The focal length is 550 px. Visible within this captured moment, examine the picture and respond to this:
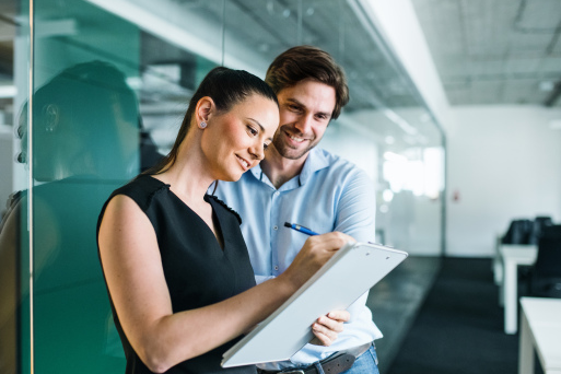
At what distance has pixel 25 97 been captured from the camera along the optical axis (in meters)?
1.17

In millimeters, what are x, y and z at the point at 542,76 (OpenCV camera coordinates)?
(4690, -1982, 9795)

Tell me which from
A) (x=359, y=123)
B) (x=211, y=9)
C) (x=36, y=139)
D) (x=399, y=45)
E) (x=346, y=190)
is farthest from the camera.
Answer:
(x=399, y=45)

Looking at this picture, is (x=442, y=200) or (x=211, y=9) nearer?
(x=211, y=9)

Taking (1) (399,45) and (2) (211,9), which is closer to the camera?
(2) (211,9)

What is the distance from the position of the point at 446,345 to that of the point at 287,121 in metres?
4.75

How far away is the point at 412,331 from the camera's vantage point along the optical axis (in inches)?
238

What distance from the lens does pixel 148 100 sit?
5.17ft

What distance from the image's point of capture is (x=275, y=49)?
2642 mm

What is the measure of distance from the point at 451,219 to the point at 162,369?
13.2m

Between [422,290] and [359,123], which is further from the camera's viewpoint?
[422,290]

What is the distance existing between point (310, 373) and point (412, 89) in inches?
239

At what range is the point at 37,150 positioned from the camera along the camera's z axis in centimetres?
120

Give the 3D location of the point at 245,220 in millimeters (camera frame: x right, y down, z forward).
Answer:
(-93, 89, 1452)

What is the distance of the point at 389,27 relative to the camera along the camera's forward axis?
4.67 meters

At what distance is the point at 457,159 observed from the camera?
13355mm

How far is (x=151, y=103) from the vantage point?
5.22 ft

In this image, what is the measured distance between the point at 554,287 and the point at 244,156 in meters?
5.43

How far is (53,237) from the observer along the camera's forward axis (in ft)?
4.10

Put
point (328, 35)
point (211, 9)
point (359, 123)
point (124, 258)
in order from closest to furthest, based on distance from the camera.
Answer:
point (124, 258), point (211, 9), point (328, 35), point (359, 123)

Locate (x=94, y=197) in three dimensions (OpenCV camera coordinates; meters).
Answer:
(-0.47, 0.03, 1.37)

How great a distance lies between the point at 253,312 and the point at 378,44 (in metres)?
4.16

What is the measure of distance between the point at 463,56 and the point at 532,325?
6583 mm
